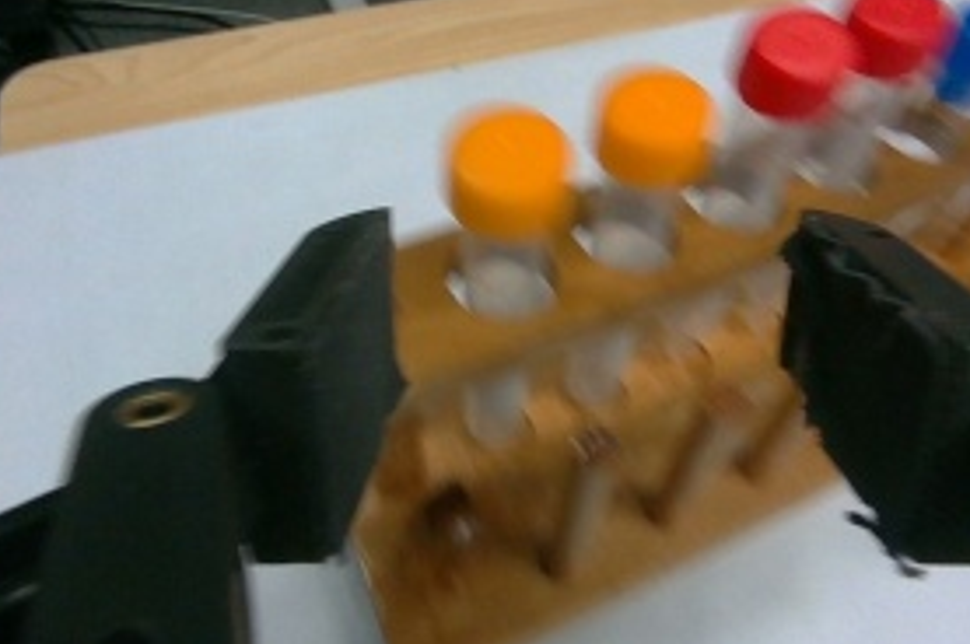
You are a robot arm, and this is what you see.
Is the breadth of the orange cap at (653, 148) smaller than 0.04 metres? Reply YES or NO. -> YES
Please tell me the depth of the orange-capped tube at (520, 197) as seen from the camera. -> 0.133 metres
